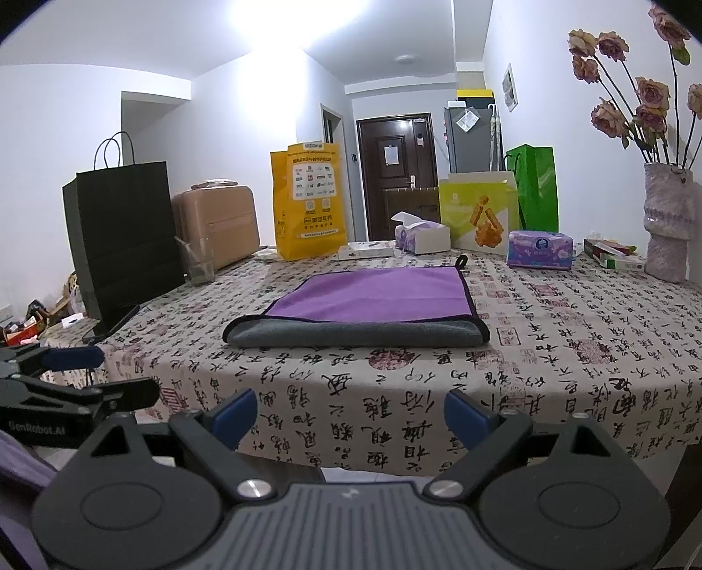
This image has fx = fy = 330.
point 582,343 range from camera:
28 cm
point 363,424 camera range:
28 cm
camera depth of point 303,48:
275 cm
further back: point 331,432 or point 403,283:
Point 403,283
